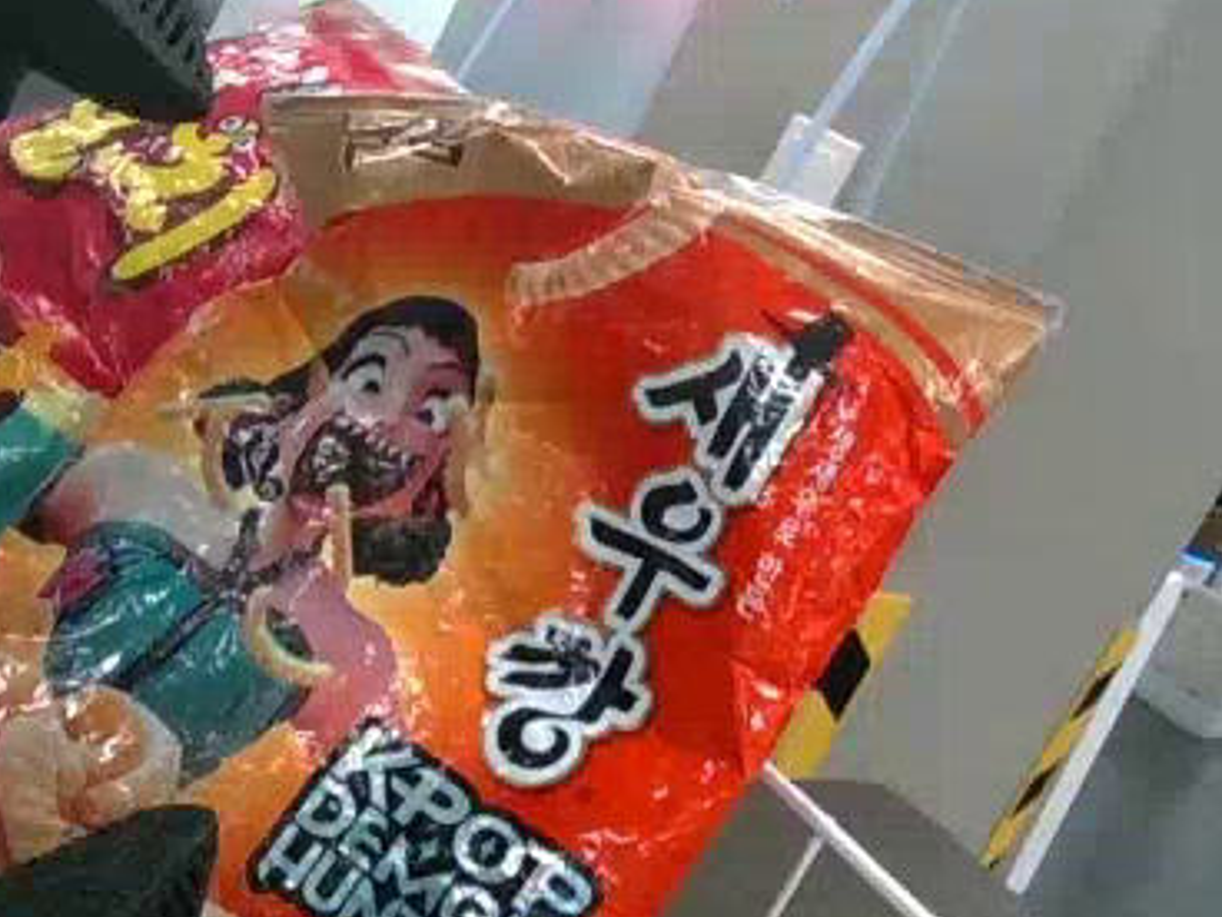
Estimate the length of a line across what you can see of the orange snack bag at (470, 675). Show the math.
Real size: about 13.9 cm
Edge pixels: (89, 434), (712, 829)
Apparent size = sqrt((712 - 89)^2 + (829 - 434)^2) = 738 px
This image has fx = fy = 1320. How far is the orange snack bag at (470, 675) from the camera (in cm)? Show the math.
Depth = focal length * real size / apparent size = 1320 * 13.9 / 738 = 24.9 cm
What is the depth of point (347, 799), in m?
0.219
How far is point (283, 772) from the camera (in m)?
0.221
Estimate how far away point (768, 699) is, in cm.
22.8
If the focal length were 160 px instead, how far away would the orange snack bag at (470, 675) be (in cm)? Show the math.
Depth = focal length * real size / apparent size = 160 * 13.9 / 738 = 3.0 cm
